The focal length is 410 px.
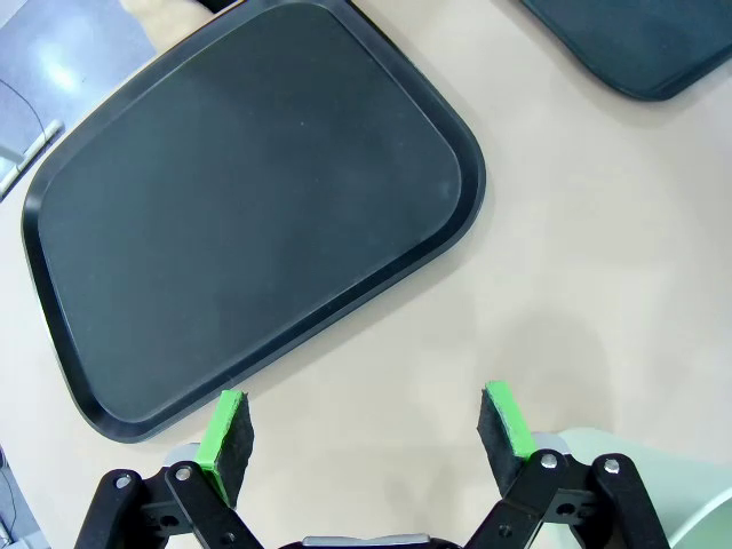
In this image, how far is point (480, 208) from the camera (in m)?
0.243

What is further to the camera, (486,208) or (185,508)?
(486,208)

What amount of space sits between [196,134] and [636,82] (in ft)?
1.137

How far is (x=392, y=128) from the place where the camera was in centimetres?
26.6

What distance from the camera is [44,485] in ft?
0.869

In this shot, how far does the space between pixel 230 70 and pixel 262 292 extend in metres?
0.180

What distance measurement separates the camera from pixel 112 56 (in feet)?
4.558

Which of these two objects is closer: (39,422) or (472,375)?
(472,375)

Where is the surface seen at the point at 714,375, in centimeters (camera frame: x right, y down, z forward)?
(25.9, 7.0, 22.3)

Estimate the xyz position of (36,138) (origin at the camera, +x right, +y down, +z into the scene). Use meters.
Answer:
(-1.504, -0.650, 1.380)

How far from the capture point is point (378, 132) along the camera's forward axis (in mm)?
267

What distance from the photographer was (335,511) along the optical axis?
0.791 feet

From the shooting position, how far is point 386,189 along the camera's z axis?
0.857ft

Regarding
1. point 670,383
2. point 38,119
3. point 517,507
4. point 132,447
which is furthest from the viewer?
point 38,119

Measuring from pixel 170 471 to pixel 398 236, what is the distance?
19.6 cm

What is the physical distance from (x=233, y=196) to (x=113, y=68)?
1711 millimetres

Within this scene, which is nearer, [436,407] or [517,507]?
[517,507]

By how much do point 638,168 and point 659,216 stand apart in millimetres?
38

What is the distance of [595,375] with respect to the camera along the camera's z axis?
9.27 inches

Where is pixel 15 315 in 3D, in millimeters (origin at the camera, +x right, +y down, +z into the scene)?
(-328, 32, 288)

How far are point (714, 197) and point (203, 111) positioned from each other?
40.7 cm

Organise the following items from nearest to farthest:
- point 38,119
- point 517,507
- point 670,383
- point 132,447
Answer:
point 517,507
point 670,383
point 132,447
point 38,119

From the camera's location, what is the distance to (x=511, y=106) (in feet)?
0.861
